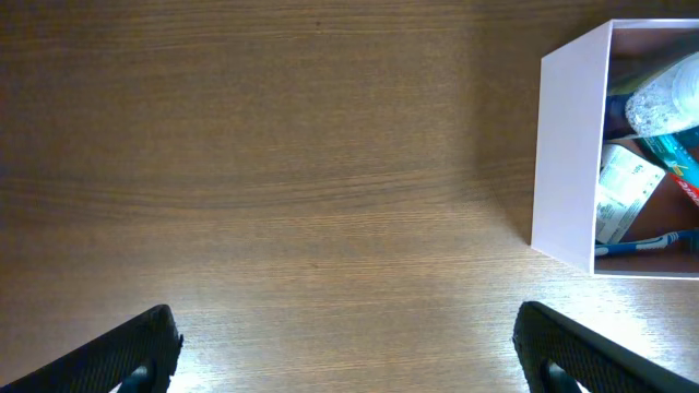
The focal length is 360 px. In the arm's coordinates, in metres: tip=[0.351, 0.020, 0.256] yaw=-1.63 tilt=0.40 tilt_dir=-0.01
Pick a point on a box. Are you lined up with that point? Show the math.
Box: pixel (576, 66)
Spot straight below the gripper: (356, 214)
Gap right in the image ≈ 0.179 m
Gap up in the image ≈ 0.133 m
Image right, in the arm's axes = (cos(yaw), sin(yaw)) = (cos(-1.63), sin(-1.63)) = (-0.059, -0.998)
Image up, in the arm's axes = (-sin(yaw), cos(yaw)) = (0.998, -0.059)
Move = gap right * image right + gap up * image up = 0.179 * (-0.059, -0.998) + 0.133 * (0.998, -0.059) = (0.122, -0.186) m
Target = tip + move = (0.351, 0.020) + (0.122, -0.186) = (0.473, -0.166) m
Distance to move = sqrt(0.122^2 + (-0.186)^2) = 0.222 m
Lined up (within 0.02 m)? 0.222 >= 0.02, so no
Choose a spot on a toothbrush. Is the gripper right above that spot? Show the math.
Toothbrush: pixel (656, 243)
Spot straight below the gripper: (356, 214)
Gap right in the image ≈ 0.289 m
Gap up in the image ≈ -0.022 m
Image right, in the arm's axes = (cos(yaw), sin(yaw)) = (cos(-1.63), sin(-1.63)) = (-0.059, -0.998)
Image up, in the arm's axes = (-sin(yaw), cos(yaw)) = (0.998, -0.059)
Move = gap right * image right + gap up * image up = 0.289 * (-0.059, -0.998) + (-0.022) * (0.998, -0.059) = (-0.039, -0.287) m
Target = tip + move = (0.351, 0.020) + (-0.039, -0.287) = (0.312, -0.267) m
Distance to move = sqrt((-0.039)^2 + (-0.287)^2) = 0.290 m
Lined up (within 0.02 m)? 0.290 >= 0.02, so no
